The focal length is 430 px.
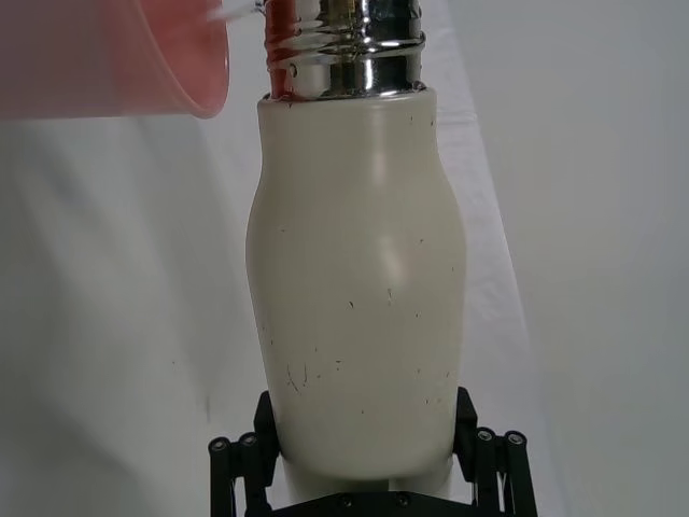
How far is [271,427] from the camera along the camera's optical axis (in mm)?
148

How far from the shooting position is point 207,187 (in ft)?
1.096

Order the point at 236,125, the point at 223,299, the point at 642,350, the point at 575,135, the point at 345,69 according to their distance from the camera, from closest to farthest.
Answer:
the point at 345,69 → the point at 223,299 → the point at 236,125 → the point at 642,350 → the point at 575,135

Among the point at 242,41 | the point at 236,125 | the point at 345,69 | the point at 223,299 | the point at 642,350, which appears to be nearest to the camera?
the point at 345,69

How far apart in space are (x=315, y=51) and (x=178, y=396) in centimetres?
22.4

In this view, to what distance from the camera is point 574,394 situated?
0.526m

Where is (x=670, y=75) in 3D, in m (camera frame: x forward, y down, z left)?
(0.589, -0.265, -0.451)

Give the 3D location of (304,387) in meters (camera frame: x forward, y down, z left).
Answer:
(0.125, 0.036, 0.013)

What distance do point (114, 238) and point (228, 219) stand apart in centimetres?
17.2

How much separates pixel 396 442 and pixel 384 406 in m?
0.016

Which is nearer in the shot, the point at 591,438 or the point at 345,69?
the point at 345,69

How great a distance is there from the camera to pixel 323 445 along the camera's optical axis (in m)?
0.132

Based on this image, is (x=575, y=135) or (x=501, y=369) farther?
(x=575, y=135)

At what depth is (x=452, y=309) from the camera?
120mm

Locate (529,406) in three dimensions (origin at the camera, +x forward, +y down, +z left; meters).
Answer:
(0.478, 0.160, -0.205)

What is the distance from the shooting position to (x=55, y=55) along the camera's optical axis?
0.089m

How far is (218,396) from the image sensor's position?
0.311 meters

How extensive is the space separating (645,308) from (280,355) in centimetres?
59.3

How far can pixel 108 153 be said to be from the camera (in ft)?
0.684

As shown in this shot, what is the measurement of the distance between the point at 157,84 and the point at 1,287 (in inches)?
3.88

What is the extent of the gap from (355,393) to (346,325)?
2.3 centimetres

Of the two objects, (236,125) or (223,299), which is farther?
(236,125)

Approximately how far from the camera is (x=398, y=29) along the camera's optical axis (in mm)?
94
